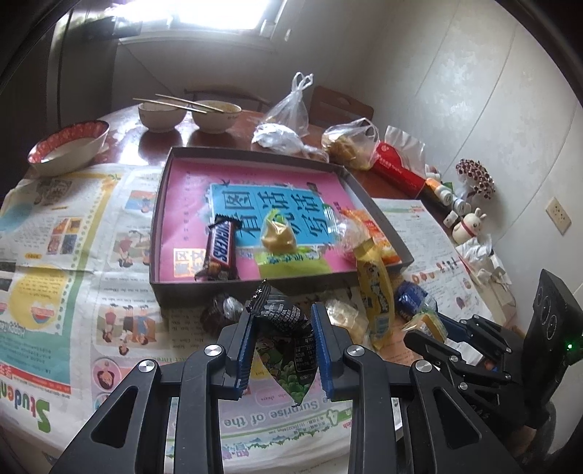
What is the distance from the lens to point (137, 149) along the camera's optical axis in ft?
1.03

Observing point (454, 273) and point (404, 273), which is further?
point (454, 273)

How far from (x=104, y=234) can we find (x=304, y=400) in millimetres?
259

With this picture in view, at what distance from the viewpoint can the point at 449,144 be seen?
752 mm

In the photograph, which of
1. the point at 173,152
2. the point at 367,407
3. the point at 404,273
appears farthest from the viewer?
the point at 404,273

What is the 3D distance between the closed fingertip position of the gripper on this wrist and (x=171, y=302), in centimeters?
10.3

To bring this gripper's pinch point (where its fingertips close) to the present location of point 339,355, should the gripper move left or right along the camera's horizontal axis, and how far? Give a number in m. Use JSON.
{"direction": "right", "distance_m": 0.020}

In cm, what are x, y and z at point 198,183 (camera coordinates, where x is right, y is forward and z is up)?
(-11.8, 27.6, 8.9)

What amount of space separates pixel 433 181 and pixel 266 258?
0.64 metres

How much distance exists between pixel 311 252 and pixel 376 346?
0.12 metres

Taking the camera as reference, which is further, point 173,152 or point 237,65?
point 237,65

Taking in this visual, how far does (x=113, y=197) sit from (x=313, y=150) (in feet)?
1.16

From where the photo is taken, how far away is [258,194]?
0.990ft

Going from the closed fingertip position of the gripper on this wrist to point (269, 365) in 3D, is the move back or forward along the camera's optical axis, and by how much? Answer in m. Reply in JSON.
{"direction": "back", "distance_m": 0.024}

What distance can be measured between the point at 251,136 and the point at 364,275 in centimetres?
42.6

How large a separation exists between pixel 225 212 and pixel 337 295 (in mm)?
162

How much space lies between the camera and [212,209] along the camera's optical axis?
0.838 ft

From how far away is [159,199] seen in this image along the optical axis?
20.6 centimetres

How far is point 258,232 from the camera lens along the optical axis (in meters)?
0.25

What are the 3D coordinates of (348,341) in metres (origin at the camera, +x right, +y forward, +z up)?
(0.026, 0.088, -0.039)

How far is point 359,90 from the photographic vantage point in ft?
3.88

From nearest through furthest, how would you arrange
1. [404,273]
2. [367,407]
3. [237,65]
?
1. [367,407]
2. [404,273]
3. [237,65]

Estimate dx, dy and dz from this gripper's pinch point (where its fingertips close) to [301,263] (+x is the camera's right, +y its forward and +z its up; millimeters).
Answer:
(14, 82, 22)

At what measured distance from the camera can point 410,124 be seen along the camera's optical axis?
36.47 inches

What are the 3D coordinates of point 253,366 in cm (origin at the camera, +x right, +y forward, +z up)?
(-2.7, 16.4, -9.5)

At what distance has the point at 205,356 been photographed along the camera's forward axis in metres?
0.07

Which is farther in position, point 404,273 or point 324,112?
point 324,112
